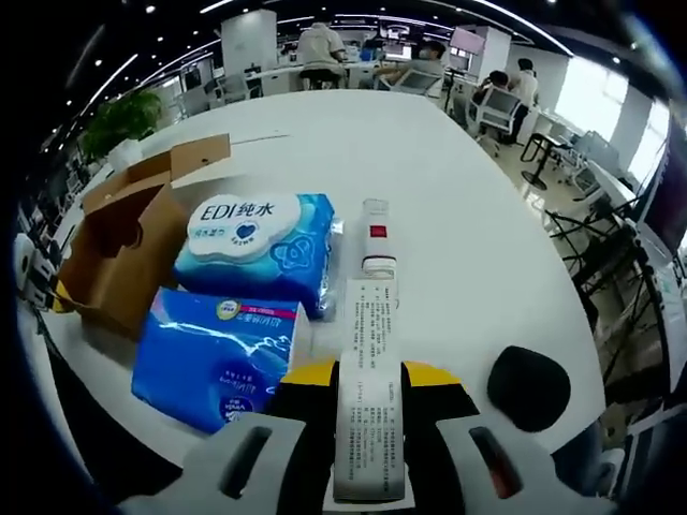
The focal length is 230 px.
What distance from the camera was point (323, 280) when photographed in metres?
0.195

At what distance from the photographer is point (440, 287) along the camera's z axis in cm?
23.8

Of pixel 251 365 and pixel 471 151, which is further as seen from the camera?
pixel 471 151

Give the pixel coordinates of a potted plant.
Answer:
[120, 120]

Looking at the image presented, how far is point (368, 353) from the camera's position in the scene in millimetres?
96

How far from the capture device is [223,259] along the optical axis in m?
0.165

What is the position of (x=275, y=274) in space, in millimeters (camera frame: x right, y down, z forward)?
(-68, 10, 171)

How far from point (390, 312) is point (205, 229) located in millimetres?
187

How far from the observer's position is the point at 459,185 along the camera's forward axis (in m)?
0.386

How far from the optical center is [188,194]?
1.054 ft

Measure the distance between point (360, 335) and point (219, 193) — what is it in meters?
0.361

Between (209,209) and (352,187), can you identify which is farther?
(352,187)

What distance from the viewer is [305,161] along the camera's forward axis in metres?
0.392

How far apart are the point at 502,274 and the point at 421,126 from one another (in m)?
0.570

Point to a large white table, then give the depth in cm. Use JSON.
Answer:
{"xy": [451, 204], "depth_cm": 34.0}

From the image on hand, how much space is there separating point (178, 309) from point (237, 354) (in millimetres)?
71

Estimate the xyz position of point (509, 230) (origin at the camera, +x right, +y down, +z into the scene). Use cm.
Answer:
(24.6, -5.3, 31.7)

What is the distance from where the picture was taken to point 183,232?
216mm

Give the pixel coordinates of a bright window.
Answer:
[614,99]

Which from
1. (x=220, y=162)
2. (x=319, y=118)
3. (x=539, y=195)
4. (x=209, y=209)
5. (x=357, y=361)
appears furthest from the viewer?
(x=539, y=195)
